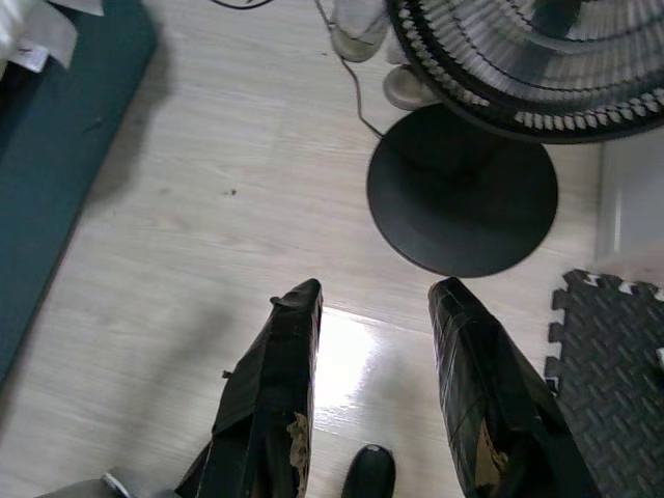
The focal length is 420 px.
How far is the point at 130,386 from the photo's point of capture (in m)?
0.682

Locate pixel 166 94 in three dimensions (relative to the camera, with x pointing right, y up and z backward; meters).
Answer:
(-0.333, 0.299, -0.843)

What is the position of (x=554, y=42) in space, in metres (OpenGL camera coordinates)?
(0.187, 0.170, -0.353)

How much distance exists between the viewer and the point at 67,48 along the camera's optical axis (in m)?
0.562

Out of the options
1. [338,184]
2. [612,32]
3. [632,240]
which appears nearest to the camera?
[612,32]

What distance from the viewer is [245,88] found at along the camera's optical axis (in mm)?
830

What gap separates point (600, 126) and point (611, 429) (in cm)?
46.5

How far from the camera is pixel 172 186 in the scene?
2.568 feet

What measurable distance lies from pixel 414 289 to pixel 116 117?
0.648 m

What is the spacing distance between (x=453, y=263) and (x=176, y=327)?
0.472m

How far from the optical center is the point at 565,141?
14.85 inches

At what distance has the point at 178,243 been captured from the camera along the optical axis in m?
0.746

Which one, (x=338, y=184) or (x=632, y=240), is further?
(x=338, y=184)

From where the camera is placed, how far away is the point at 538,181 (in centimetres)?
70.8

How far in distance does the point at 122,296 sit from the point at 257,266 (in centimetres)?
24.1

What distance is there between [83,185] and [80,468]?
1.560 feet

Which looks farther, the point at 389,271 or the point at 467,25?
the point at 389,271

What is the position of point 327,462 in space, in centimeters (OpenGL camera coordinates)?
(-0.7, -32.8, -62.9)

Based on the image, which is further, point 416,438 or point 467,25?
point 416,438

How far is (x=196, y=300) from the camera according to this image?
71.3cm

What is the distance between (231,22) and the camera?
87.7 cm

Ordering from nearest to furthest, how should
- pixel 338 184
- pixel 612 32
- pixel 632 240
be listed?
pixel 612 32 < pixel 632 240 < pixel 338 184

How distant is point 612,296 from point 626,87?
1.357 feet
